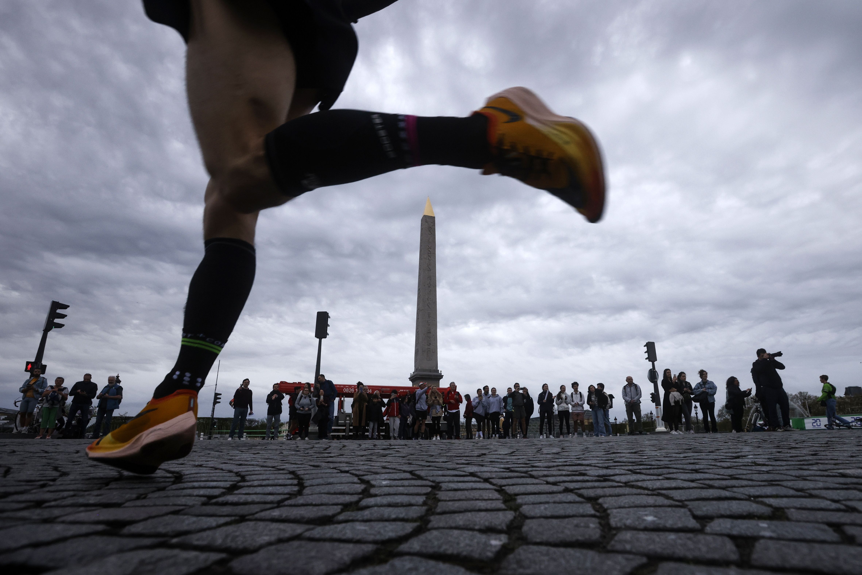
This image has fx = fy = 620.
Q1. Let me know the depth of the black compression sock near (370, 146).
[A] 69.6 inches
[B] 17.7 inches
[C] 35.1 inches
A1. [C] 35.1 inches

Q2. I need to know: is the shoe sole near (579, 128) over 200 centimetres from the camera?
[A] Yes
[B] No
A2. [B] No

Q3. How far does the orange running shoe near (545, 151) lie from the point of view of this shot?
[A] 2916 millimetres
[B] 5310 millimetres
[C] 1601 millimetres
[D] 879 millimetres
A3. [D] 879 millimetres

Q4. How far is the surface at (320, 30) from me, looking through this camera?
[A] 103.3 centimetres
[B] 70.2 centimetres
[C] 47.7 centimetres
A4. [A] 103.3 centimetres

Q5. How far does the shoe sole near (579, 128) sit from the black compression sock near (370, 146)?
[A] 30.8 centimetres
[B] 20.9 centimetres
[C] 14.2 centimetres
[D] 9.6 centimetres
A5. [A] 30.8 centimetres

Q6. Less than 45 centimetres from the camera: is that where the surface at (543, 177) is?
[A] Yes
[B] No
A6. [B] No

